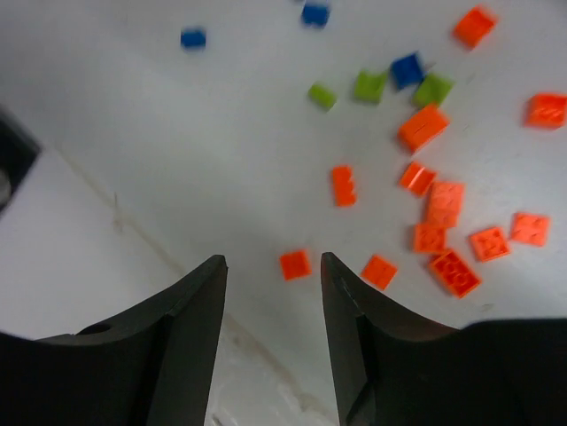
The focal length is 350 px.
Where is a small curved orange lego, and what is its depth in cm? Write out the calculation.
Pixel: (341, 175)
Edge pixels: (340, 166), (347, 205)
Size in pixels = √((347 - 340)² + (205 - 166)²) = 40 px
Physical size ≈ 2.4 cm
Distance from the camera = focal length · physical size / size in pixels = 350 · 2.4 / 40 = 21.0 cm
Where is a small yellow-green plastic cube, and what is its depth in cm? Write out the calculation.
Pixel: (436, 86)
Edge pixels: (421, 85), (444, 98)
Size in pixels = √((444 - 421)² + (98 - 85)²) = 26 px
Physical size ≈ 1.5 cm
Distance from the camera = focal length · physical size / size in pixels = 350 · 1.5 / 26 = 20.2 cm
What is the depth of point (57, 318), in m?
0.26
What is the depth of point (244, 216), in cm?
23.0
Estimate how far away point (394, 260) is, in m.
0.21
